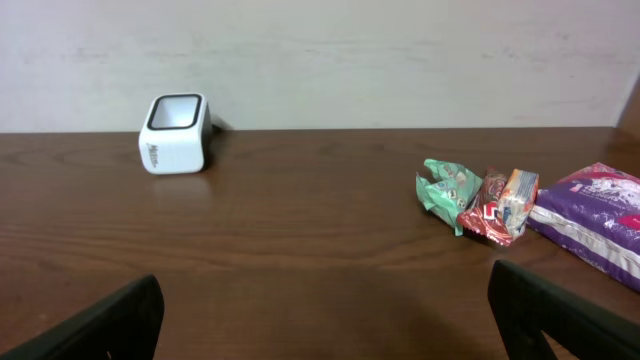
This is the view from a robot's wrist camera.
the red-orange packet at pixel 485,218 range from camera: 32.3 centimetres
the green packet at pixel 447,188 depth estimate: 36.5 centimetres
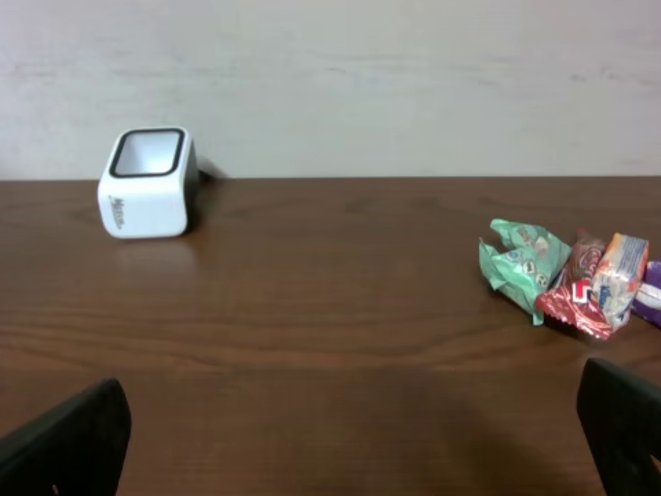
the red packet at pixel 573,301 range from camera: 31.7 centimetres
the surface at 19,462 depth estimate: 6.6 centimetres
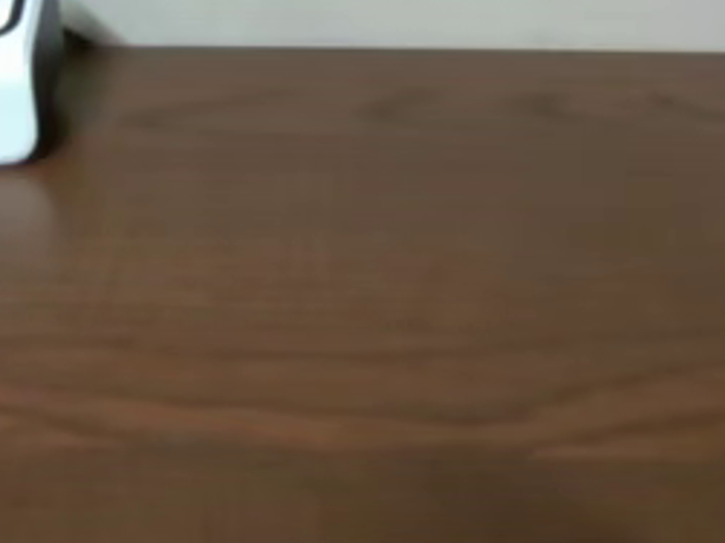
the surface at 486,535 range from camera: 29.6 centimetres
the surface at 125,385 depth estimate: 34.9 centimetres
